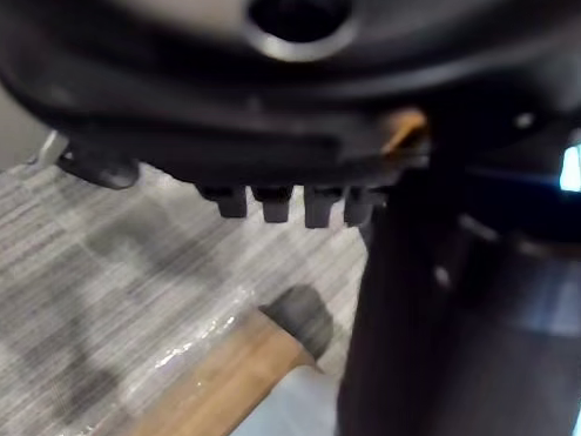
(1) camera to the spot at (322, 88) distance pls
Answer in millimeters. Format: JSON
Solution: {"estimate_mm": 44}
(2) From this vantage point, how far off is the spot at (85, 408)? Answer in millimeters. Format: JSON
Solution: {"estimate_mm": 584}
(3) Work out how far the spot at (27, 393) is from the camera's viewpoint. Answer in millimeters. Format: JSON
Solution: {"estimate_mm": 538}
